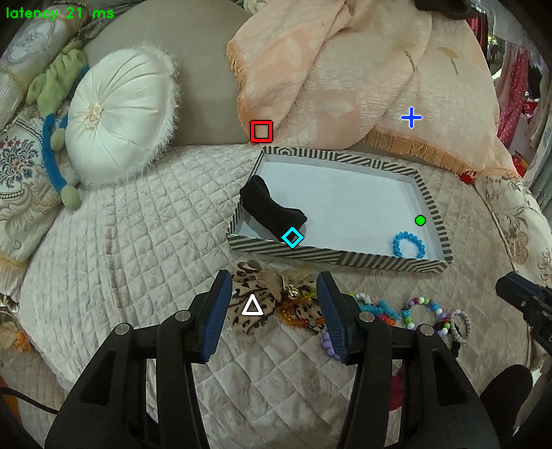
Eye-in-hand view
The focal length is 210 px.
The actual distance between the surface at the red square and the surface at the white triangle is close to 406 millimetres.
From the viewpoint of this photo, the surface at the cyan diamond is 282 millimetres away.
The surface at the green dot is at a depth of 318 millimetres.
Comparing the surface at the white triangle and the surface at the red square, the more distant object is the surface at the red square.
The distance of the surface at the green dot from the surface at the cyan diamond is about 244 millimetres.
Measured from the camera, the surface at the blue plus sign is 364 millimetres away.
